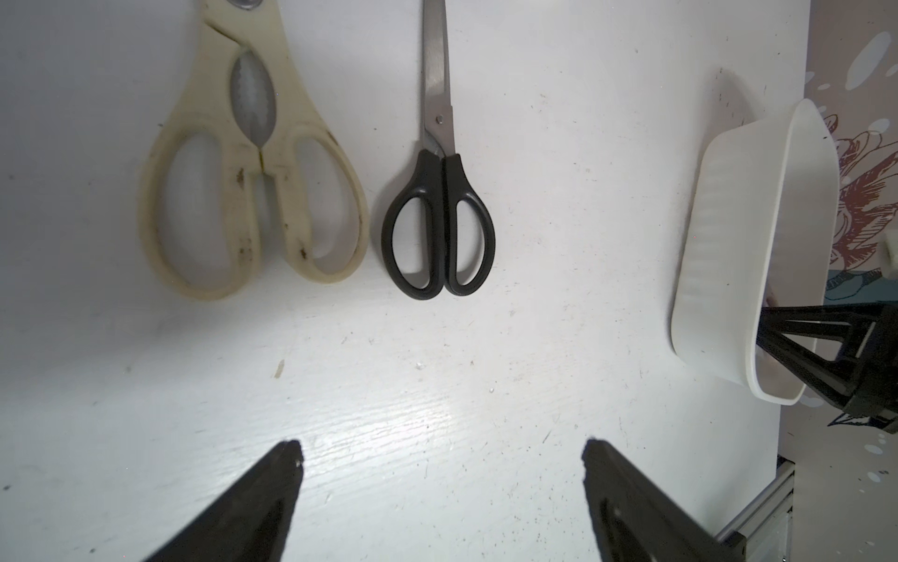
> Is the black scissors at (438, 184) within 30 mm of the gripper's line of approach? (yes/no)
No
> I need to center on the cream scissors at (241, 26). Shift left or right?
Left
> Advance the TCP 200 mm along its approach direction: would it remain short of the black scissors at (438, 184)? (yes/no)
No
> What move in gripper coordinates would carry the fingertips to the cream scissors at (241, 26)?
78 mm left, 113 mm up and 85 mm forward
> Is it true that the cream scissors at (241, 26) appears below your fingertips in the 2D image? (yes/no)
No
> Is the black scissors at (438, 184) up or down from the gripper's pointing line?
Up
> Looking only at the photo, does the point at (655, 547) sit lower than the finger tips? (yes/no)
Yes
